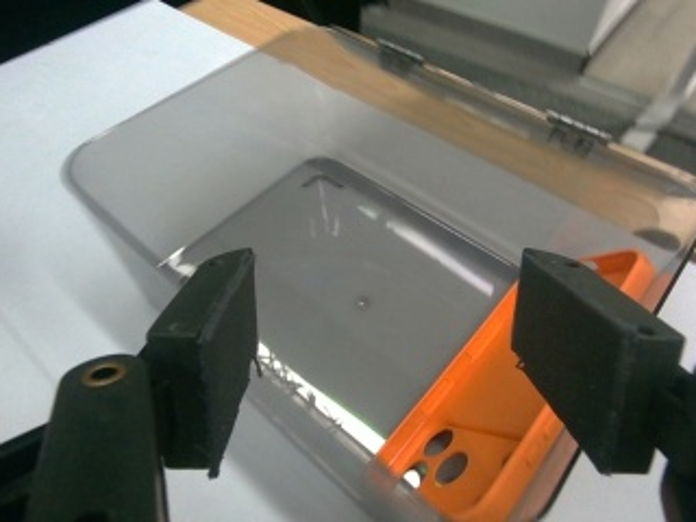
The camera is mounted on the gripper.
Q1. Which would the camera see as farther away: the orange phone case near (490, 418) or the surface at (118, 351)? Answer in a sentence.
A1. The surface at (118, 351) is deeper.

Q2. is the surface at (579, 481) closer than 100 mm to the camera
A2. No.

Q3. Which is at less depth: the surface at (16, 312) or the surface at (1, 120)? Tell me briefly.
A3. Looks like the surface at (16, 312).

Q4. If I'm looking through this camera, how far away is the surface at (264, 262)? Tell me briefly.
A4. Roughly 293 mm.

